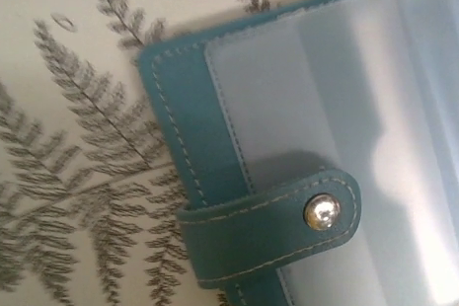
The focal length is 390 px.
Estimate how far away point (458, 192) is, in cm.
11.2
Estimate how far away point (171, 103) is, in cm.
9.7
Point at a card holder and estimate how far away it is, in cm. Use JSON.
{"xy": [404, 100], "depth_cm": 10.8}
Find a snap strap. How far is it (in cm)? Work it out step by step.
Position in the image: (250, 235)
Edge pixels: (188, 251), (361, 204)
Size in pixels = √((361 - 188)² + (251 - 204)²) = 179 px
Real size ≈ 4.7 cm
Depth = focal length · real size / size in pixels = 390 · 4.7 / 179 = 10.2 cm
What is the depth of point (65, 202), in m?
0.100
